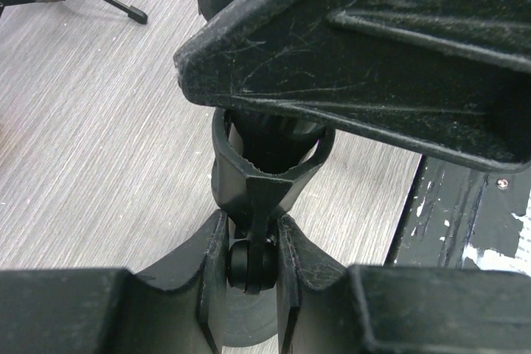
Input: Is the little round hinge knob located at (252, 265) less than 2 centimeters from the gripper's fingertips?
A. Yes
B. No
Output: B. No
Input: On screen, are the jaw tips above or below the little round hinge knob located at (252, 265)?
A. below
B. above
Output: B. above
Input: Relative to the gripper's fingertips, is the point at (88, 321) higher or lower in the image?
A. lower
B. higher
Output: A. lower
